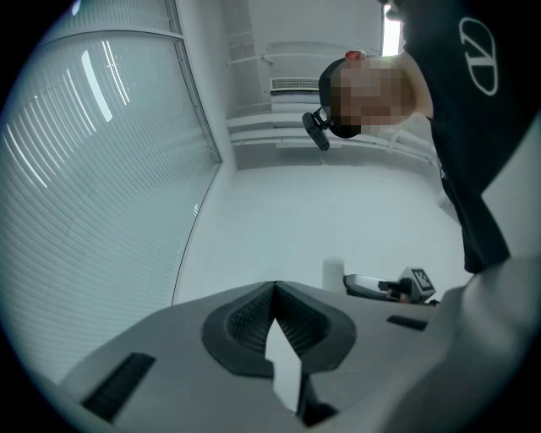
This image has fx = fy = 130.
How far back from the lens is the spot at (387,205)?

About 104.0 centimetres

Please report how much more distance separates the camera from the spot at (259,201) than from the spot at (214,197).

About 19.8 centimetres

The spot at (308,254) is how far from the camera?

About 86.7 centimetres

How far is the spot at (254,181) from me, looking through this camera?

About 134.4 centimetres

